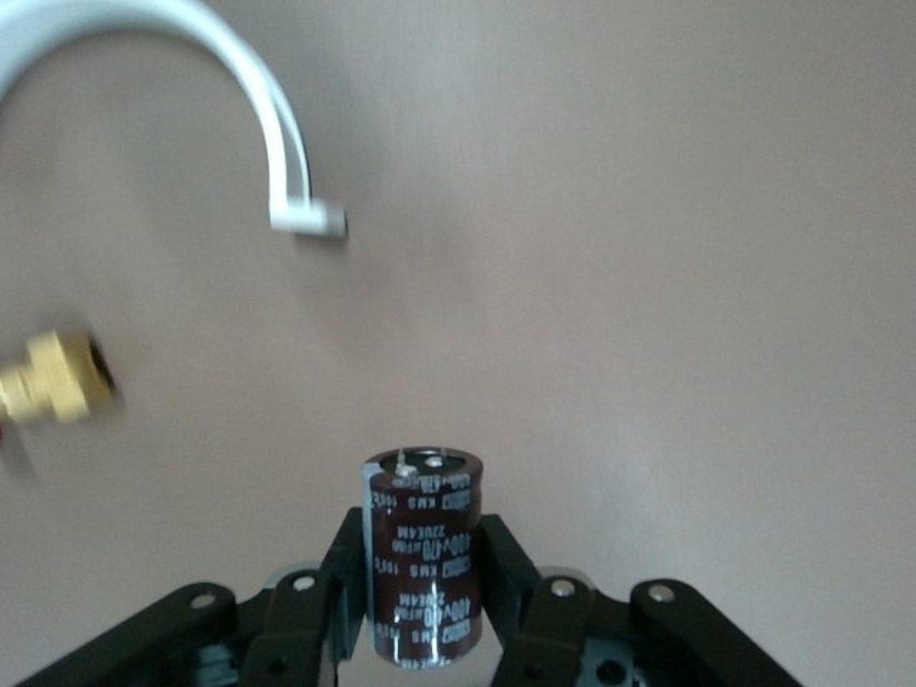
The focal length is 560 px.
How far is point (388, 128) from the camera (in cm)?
25.0
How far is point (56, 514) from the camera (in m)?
0.28
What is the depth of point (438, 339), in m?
0.26
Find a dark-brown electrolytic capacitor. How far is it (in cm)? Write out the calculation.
Location: (425, 574)
Edge pixels: (365, 558), (475, 558)
Size in pixels = 475 - 365 = 110 px
True size: about 2.7 cm
Distance from the camera = focal length * true size / size in pixels = 560 * 2.7 / 110 = 13.7 cm
